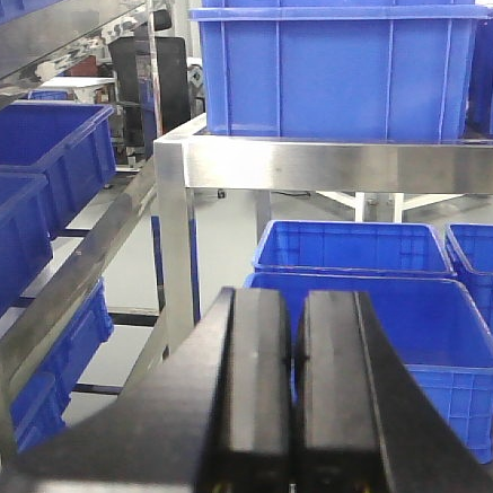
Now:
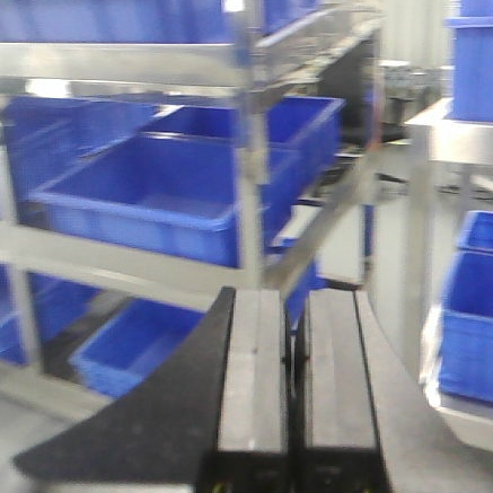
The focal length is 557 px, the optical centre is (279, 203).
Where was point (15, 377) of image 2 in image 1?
out of view
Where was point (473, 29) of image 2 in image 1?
[219, 23]
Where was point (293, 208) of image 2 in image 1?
[55, 243]
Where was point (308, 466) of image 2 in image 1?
on the gripper
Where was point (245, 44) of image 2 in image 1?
out of view
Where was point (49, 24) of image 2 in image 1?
out of view
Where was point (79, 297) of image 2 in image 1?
out of view
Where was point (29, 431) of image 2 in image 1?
out of view
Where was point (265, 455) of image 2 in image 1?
on the gripper
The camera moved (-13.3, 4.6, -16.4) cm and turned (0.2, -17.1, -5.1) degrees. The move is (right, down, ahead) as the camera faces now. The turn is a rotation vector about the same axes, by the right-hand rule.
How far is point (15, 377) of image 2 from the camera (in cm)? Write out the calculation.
Same point in image 1: out of view, so can't triangulate
Estimated depth ≈ 154.0 cm
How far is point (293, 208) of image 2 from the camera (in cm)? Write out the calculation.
Same point in image 1: (55, 243)
Lens distortion: small
With the camera's turn undone = (55, 243) rotated by (-0.2, 17.1, 5.1) degrees = (229, 231)
Disparity in x = 229 - 293 = -64 px
Pixels from centre = 229 - 279 = -50 px
Depth = (focal length · move right - pixels from centre · move ahead) / disparity = (557 · (-13.3) - (-50) · (-16.4)) / (-64) = (-7408.1 - 820) / (-64) = -8228.1 / (-64) = 128.6 cm
